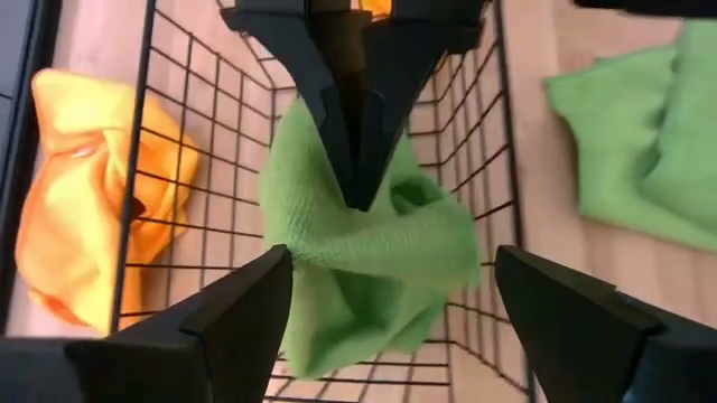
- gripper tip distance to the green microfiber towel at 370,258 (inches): 0.6
